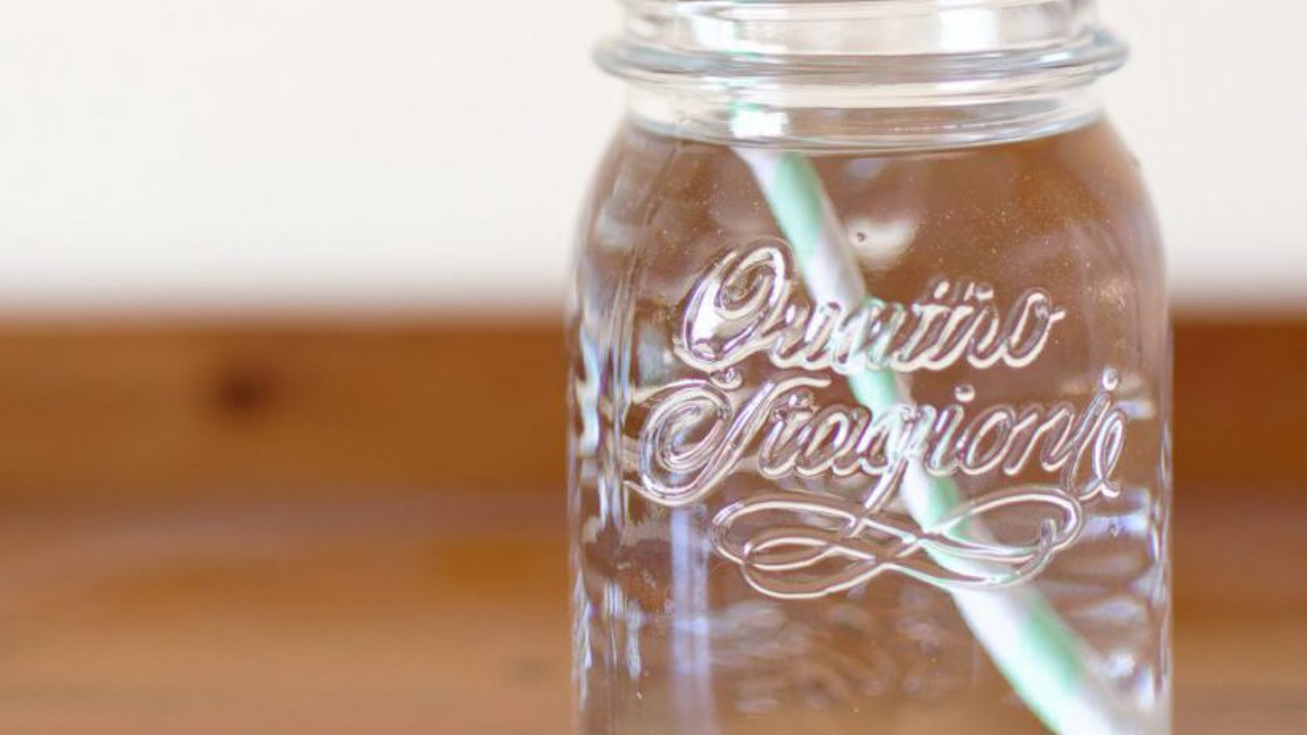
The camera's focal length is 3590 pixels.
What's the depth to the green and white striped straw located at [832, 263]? 19.5 inches
